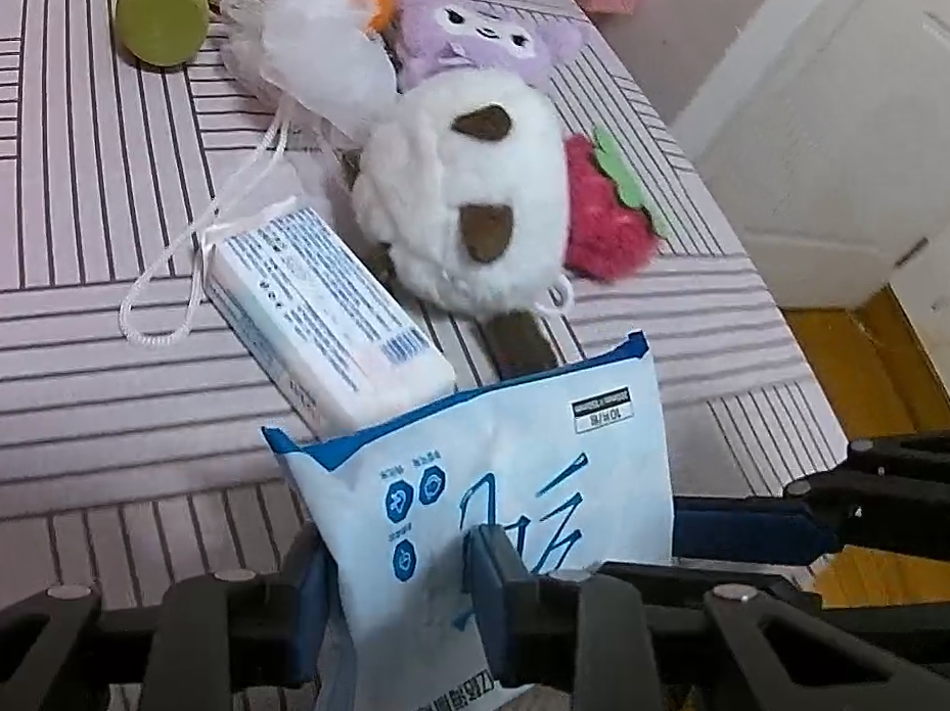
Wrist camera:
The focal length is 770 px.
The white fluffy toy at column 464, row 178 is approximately 7.2 cm in width.
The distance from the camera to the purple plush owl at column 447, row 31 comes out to 32.4 cm.
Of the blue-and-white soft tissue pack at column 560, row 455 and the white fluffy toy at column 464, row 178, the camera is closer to the blue-and-white soft tissue pack.
